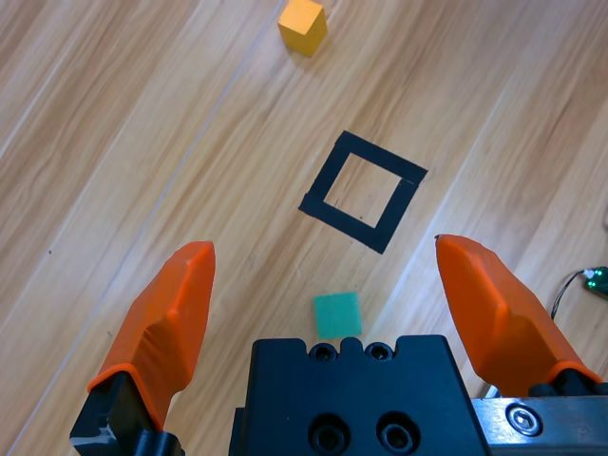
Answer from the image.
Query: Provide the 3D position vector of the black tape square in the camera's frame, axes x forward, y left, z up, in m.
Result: (0.391, -0.077, -0.007)
